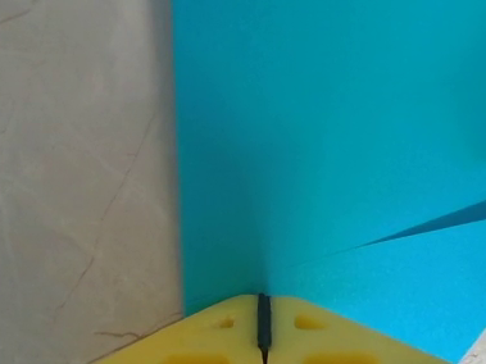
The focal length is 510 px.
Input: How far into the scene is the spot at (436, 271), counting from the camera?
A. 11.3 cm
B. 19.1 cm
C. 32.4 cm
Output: A
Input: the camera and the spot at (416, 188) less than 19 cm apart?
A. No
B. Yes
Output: B
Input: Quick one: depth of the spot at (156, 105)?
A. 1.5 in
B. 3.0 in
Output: B
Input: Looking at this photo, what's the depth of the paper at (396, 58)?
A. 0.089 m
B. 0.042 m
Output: A
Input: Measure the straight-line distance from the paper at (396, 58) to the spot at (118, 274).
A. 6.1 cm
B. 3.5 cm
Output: A
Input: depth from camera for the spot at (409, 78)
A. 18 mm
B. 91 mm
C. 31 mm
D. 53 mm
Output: B
